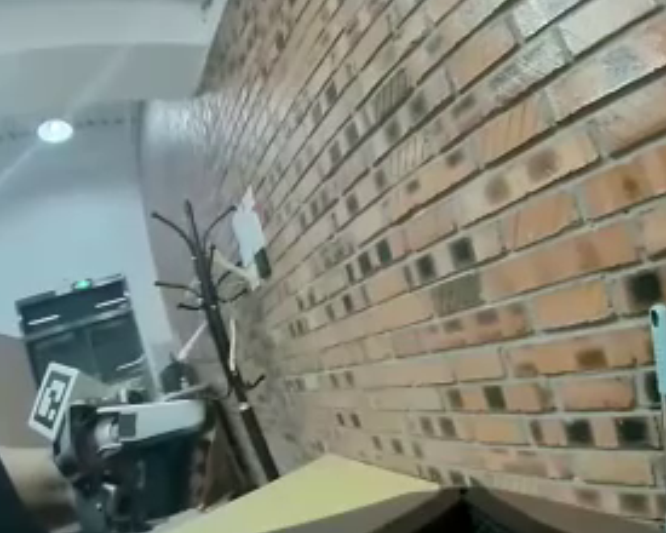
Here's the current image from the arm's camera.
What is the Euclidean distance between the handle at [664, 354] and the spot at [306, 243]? Roughly 86.3 cm.
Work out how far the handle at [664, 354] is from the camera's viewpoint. Roughly 26.6 cm.
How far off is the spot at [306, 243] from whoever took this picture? Roughly 101.0 cm.
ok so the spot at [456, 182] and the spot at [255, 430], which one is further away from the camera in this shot The spot at [255, 430].
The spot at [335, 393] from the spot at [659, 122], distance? Roughly 99.4 cm.
